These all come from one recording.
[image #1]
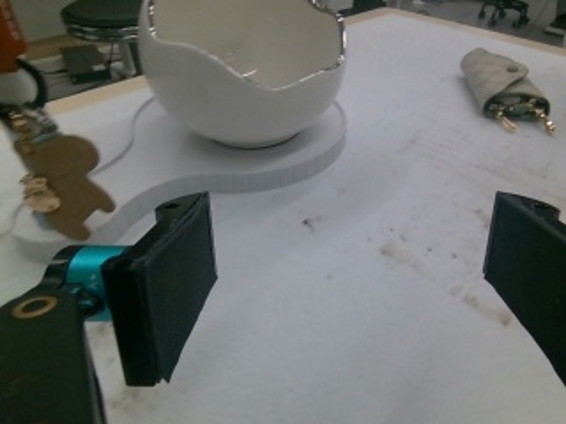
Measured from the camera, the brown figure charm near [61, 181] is 19 centimetres away.
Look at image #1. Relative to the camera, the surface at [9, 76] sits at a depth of 16 centimetres.
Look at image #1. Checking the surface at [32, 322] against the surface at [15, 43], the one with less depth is the surface at [32, 322].
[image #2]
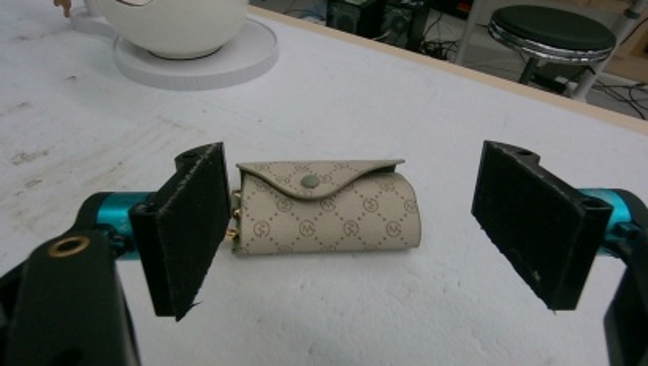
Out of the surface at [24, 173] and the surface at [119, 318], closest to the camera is the surface at [119, 318].
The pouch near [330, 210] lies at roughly 19 centimetres from the camera.
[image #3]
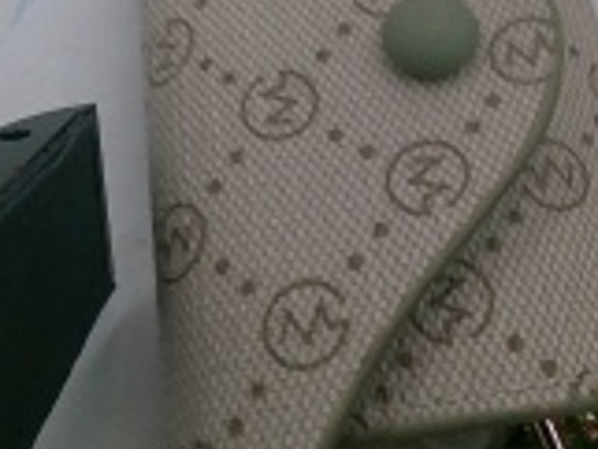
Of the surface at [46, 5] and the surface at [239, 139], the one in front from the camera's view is the surface at [239, 139].
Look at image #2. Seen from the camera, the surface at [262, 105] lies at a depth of 31 centimetres.
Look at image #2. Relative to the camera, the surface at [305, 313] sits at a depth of 17 centimetres.
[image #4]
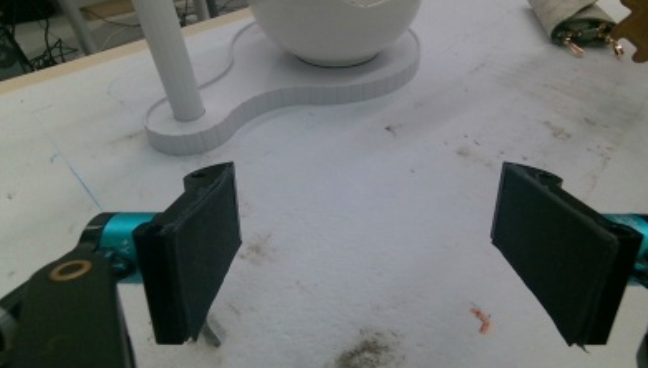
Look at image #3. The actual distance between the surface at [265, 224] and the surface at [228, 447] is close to 2 centimetres.
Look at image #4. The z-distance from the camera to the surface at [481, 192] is 20 centimetres.
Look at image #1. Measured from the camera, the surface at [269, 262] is 21 centimetres away.
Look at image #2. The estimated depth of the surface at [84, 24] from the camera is 39 centimetres.
